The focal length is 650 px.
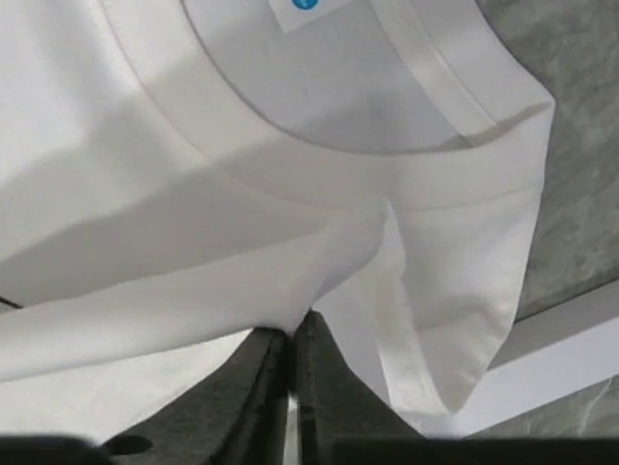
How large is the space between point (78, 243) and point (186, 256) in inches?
1.45

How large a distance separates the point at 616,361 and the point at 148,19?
210mm

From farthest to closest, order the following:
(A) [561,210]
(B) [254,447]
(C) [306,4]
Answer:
(A) [561,210] → (C) [306,4] → (B) [254,447]

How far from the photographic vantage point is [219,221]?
0.226 meters

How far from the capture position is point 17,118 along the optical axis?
203 millimetres

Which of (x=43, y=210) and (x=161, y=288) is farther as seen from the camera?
(x=43, y=210)

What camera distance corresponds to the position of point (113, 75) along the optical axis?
0.201 metres

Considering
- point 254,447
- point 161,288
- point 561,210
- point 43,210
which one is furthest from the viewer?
point 561,210

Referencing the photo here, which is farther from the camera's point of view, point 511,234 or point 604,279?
point 604,279

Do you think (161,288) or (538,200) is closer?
(161,288)

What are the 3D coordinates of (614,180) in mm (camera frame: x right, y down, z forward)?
(112, -19, 238)

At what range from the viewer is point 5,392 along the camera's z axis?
0.233 m

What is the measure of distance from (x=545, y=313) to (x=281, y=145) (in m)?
0.126

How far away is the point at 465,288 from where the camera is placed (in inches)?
9.62

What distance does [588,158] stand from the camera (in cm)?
23.3

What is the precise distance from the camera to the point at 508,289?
0.245 m

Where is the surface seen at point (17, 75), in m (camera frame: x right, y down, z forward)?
(-0.088, -0.047, 0.197)

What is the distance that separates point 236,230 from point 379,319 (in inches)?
2.39

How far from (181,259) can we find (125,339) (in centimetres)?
5.4

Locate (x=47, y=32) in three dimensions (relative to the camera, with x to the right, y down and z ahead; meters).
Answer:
(-0.077, -0.059, 0.193)

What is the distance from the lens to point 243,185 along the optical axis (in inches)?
8.72

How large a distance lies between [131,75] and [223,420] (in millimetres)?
144

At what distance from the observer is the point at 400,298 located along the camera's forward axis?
9.27 inches
